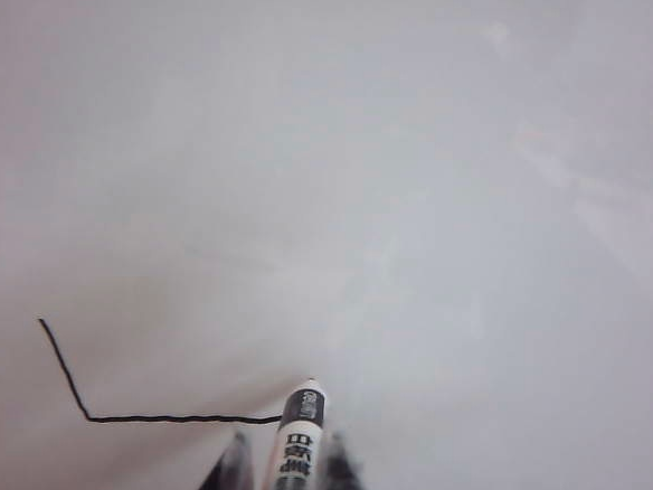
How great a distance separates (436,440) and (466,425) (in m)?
0.013

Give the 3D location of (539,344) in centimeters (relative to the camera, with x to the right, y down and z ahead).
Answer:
(7.3, 3.4, 17.3)

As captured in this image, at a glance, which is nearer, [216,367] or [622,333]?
[622,333]

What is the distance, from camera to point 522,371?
0.581ft

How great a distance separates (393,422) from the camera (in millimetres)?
195

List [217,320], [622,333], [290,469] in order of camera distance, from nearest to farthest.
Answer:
[290,469] < [622,333] < [217,320]

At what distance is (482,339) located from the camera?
0.177 meters

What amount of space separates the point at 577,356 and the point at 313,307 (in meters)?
0.092

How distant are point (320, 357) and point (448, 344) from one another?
0.048 meters

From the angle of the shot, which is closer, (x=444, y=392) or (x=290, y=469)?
(x=290, y=469)

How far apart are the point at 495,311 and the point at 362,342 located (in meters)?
0.049

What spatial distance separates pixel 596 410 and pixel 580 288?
0.044m

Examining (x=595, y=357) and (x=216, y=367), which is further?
(x=216, y=367)

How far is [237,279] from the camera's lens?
194 mm

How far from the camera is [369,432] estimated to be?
19.9 centimetres

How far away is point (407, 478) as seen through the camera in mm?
200

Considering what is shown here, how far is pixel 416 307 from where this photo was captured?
0.180 m

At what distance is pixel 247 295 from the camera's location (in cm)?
19.4

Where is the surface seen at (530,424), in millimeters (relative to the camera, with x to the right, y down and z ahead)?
(74, 65, 183)

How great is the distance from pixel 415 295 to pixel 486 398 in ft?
0.152

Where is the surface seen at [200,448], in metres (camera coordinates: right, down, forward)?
(-0.052, 0.084, 0.212)

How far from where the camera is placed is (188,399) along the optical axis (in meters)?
0.209

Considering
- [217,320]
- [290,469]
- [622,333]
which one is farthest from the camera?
[217,320]
